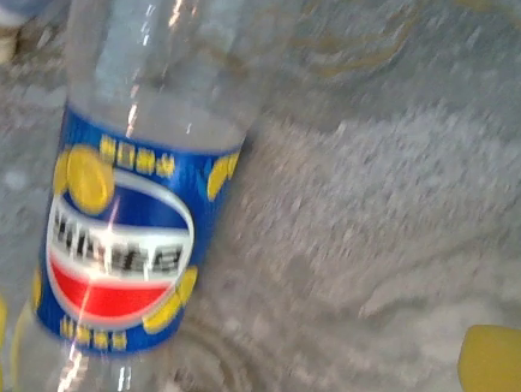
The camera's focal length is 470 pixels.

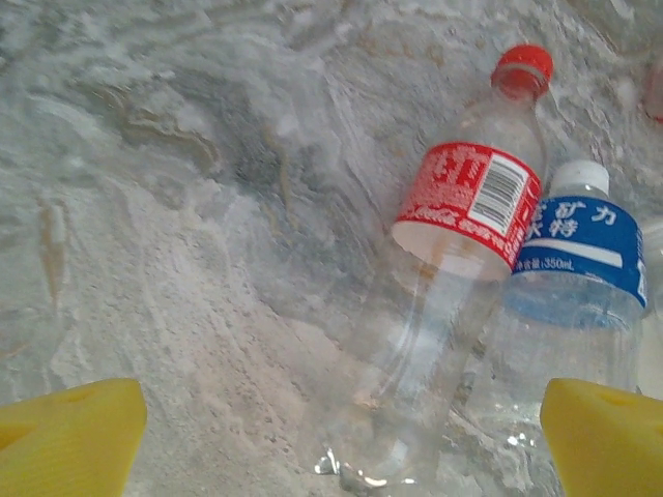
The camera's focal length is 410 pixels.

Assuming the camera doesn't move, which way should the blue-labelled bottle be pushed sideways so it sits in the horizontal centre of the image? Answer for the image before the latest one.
right
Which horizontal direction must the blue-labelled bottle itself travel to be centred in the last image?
left
